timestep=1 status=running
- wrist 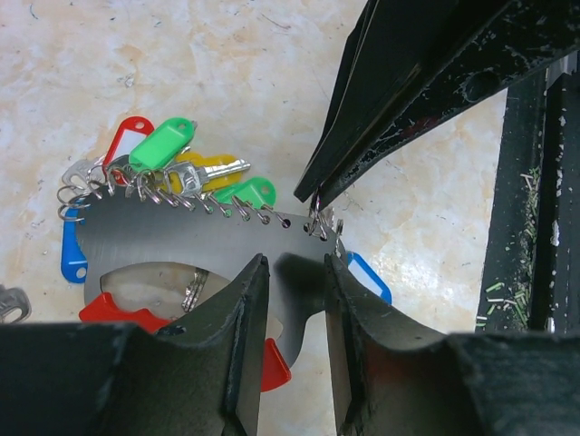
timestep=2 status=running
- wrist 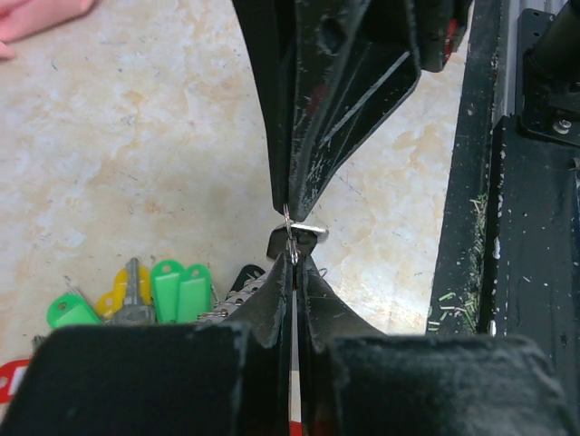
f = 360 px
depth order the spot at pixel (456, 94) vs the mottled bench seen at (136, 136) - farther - the spot at pixel (456, 94)
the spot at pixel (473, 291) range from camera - 0.263 metres
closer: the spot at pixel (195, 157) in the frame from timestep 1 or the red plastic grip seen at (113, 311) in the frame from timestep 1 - the red plastic grip seen at (113, 311) in the frame from timestep 1
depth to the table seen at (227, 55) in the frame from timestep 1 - 0.263 metres
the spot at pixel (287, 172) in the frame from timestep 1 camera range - 0.231 metres
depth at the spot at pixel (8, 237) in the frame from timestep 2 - 0.236 metres
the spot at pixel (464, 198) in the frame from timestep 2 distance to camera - 0.303 metres
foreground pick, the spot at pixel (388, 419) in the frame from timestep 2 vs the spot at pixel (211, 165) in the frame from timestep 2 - the spot at pixel (388, 419) in the frame from timestep 2
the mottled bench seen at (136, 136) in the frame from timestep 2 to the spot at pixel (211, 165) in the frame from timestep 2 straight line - 0.068 metres
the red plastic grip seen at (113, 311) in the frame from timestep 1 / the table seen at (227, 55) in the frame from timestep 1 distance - 0.193 metres
